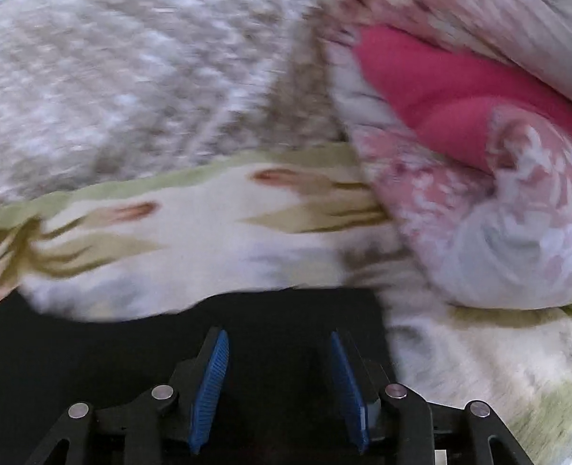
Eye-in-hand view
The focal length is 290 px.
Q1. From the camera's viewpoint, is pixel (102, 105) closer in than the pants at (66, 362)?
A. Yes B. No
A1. B

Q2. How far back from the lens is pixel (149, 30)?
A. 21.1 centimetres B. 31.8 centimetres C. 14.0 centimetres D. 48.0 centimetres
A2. B

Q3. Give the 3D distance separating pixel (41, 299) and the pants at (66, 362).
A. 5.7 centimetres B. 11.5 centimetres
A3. B

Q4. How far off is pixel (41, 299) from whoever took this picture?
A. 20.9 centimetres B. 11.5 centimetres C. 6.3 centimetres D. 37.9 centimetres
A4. A

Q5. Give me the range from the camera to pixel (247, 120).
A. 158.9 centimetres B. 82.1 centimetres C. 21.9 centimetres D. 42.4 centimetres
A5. D

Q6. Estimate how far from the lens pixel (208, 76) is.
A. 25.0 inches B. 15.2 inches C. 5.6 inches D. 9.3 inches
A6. B

